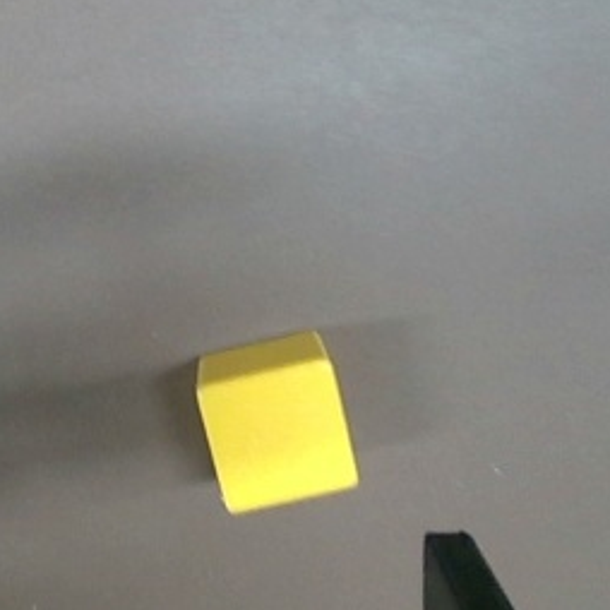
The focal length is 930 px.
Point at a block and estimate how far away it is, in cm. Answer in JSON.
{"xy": [277, 419], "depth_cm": 34.3}
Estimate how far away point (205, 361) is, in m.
0.376
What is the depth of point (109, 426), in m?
0.390
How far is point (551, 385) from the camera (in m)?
0.385
